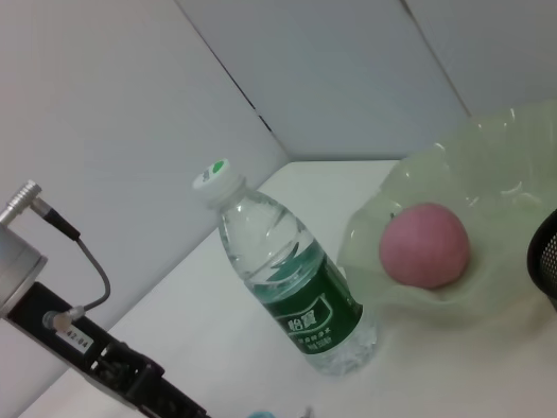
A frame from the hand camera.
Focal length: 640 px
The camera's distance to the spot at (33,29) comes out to 0.777 metres.
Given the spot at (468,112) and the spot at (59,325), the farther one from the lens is the spot at (468,112).
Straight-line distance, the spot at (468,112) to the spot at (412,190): 0.094 metres.
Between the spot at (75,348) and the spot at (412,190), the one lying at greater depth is the spot at (412,190).
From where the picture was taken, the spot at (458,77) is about 0.551 metres away.
